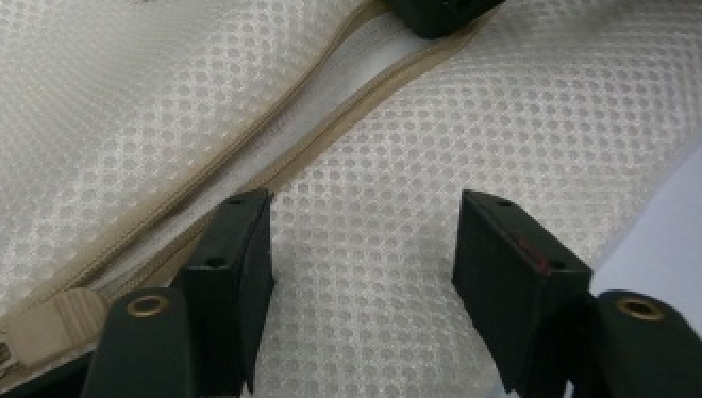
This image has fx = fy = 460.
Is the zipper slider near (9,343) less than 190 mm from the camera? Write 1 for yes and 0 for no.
1
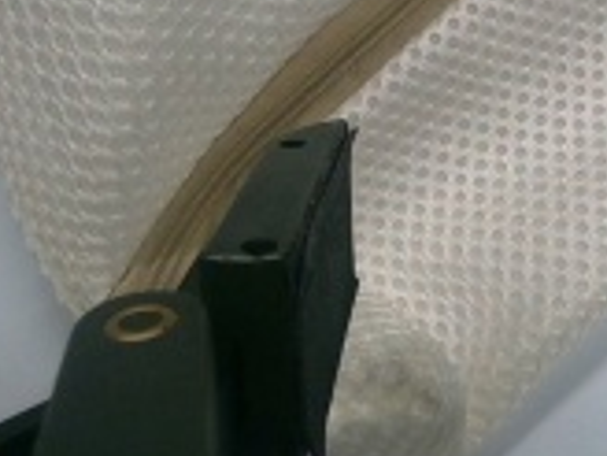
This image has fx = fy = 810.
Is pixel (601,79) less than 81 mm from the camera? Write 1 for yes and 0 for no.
0
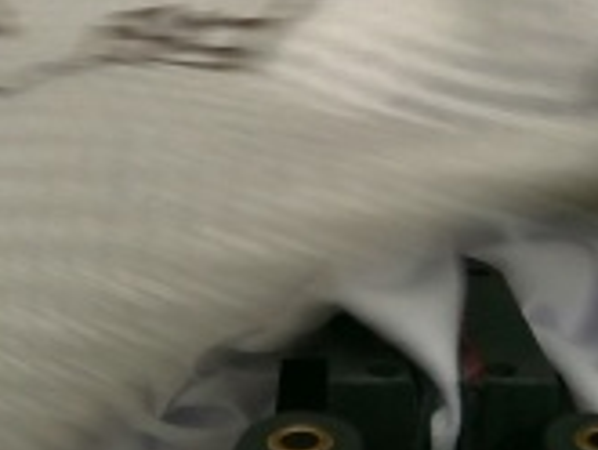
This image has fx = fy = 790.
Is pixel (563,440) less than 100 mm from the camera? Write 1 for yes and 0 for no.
1
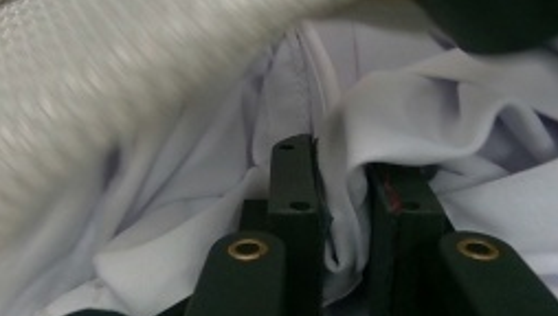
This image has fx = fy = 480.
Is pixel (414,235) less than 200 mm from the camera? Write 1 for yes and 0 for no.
1
